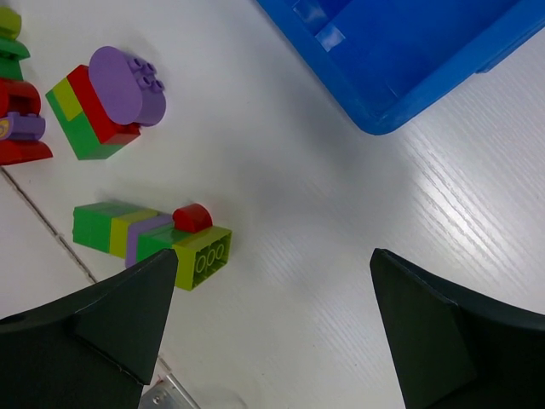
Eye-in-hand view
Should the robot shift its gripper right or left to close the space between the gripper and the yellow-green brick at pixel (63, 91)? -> Left
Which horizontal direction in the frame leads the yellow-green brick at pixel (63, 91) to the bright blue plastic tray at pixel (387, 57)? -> Right
